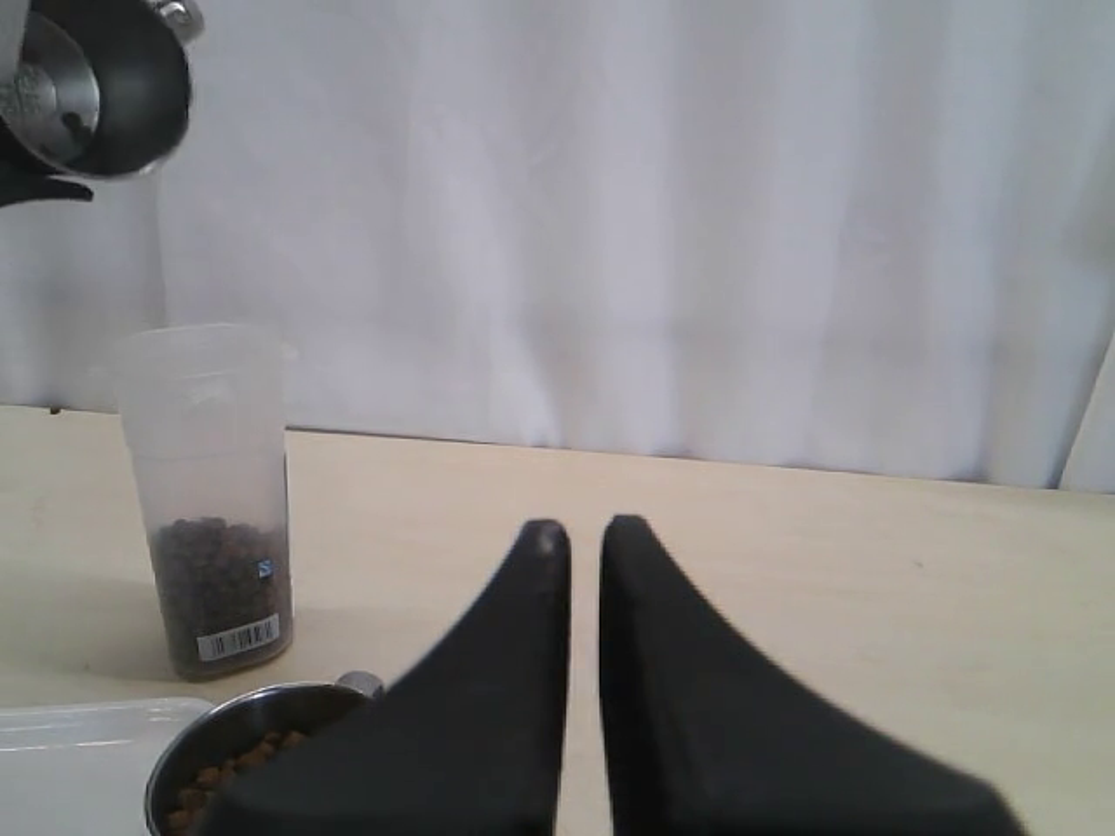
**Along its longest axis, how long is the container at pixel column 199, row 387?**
0.177 metres.

